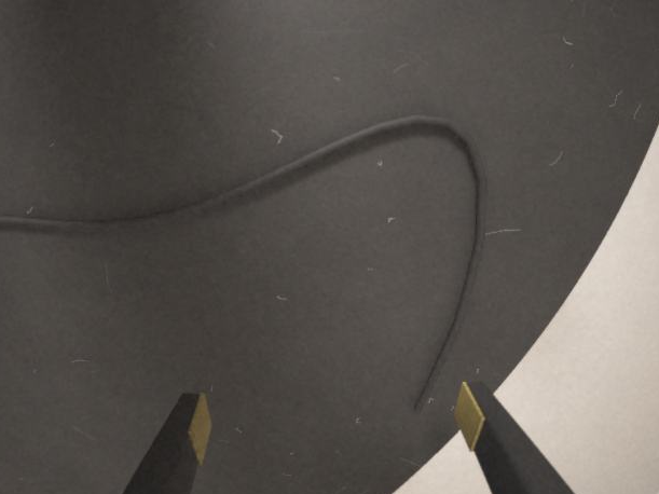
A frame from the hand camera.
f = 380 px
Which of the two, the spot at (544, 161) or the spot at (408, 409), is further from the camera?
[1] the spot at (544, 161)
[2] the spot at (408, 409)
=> 2
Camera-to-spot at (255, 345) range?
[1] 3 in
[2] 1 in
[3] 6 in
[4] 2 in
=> 3
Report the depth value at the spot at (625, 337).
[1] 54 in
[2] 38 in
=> 1
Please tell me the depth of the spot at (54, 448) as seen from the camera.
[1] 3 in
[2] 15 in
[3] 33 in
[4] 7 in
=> 4
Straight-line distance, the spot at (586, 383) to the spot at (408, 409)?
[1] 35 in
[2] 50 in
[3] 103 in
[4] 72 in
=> 4
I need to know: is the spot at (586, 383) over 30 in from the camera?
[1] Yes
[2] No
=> 1
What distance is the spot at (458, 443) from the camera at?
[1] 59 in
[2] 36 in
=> 1
